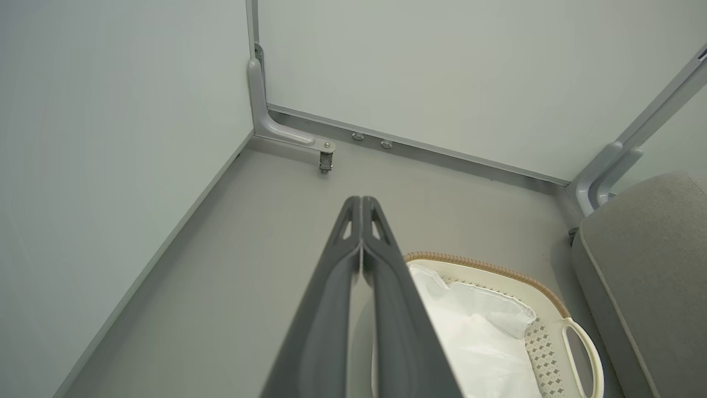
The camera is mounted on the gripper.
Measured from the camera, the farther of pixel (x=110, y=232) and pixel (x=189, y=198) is pixel (x=189, y=198).
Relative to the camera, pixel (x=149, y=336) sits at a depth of forty centimetres.
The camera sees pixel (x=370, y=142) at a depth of eighty-five centimetres.
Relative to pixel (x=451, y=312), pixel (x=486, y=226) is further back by twenty-two centimetres.
